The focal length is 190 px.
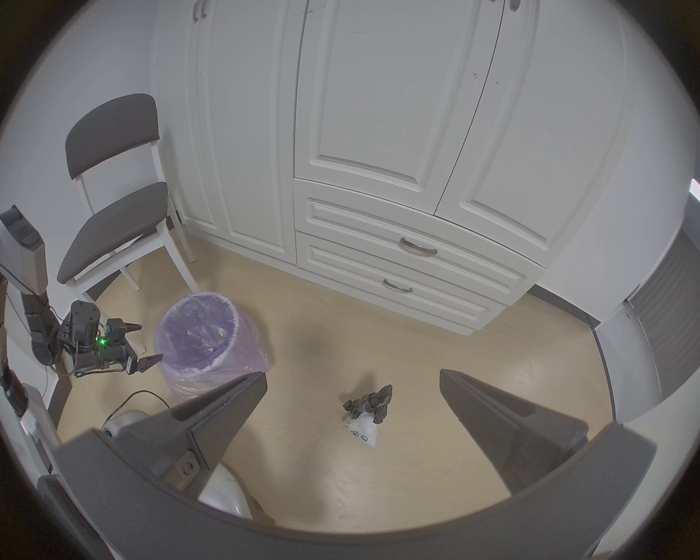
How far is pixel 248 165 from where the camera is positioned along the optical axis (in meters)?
0.499

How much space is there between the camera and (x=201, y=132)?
43.8 cm

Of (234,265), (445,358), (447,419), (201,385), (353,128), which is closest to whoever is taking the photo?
(201,385)

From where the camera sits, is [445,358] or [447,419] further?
[445,358]

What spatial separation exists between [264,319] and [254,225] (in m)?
0.368

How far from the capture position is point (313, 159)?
44.1cm

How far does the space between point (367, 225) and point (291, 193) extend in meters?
0.255

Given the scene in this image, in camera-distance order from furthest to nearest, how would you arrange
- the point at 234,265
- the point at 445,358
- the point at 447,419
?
1. the point at 234,265
2. the point at 445,358
3. the point at 447,419

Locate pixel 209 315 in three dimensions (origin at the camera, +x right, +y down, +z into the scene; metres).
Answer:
(-0.400, 0.100, 0.461)

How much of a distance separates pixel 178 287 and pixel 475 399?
1040 mm

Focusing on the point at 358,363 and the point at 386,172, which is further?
the point at 358,363

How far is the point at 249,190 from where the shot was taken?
1.864 ft

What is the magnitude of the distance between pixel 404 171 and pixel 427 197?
86mm

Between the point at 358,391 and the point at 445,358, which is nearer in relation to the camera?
the point at 358,391

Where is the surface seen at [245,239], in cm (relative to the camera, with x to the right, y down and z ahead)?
(-45.4, -18.0, 75.3)

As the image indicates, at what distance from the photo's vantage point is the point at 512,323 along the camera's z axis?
2.722 feet

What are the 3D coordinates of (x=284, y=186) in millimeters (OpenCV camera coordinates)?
(-199, -286, 522)

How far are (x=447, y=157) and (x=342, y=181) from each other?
0.264 m

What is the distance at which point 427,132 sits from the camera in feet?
1.052

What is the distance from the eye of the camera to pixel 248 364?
0.395 metres

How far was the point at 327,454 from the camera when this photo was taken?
412 millimetres

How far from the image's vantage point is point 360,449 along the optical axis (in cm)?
43.3

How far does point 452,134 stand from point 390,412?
75.8cm
